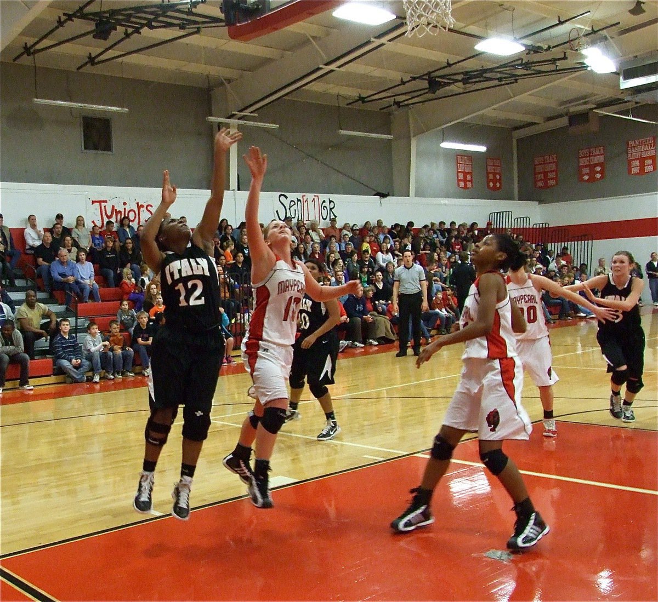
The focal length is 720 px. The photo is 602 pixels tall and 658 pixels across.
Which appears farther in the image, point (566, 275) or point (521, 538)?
point (566, 275)

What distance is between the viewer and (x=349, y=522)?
4383 millimetres

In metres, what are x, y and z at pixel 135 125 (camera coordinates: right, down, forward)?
(-5.50, -4.99, 20.38)

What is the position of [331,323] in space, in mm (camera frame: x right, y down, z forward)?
(22, 201, 6418)

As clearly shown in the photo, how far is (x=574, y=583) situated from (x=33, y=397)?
913 cm

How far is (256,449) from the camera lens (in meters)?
4.74

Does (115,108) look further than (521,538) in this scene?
Yes

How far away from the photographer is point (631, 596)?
324cm

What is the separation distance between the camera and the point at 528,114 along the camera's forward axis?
94.8ft

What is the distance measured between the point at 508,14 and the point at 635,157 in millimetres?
12064

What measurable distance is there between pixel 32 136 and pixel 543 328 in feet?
52.4

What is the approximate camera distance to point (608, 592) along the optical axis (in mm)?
3277

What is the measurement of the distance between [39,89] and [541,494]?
17810 millimetres

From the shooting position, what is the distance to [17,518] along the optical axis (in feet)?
15.7

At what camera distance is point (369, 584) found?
11.3ft

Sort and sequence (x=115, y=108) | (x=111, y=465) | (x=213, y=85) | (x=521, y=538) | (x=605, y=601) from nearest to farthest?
(x=605, y=601), (x=521, y=538), (x=111, y=465), (x=115, y=108), (x=213, y=85)

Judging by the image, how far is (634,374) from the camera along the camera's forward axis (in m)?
7.01

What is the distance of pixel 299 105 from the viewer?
23688 millimetres

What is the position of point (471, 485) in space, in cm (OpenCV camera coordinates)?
(101, 131, 510)

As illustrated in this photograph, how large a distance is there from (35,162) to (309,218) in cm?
810

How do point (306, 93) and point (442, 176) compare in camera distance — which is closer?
point (306, 93)

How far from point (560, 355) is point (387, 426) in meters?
6.62

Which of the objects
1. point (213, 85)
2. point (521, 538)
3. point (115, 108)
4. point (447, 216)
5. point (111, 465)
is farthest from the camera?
point (447, 216)
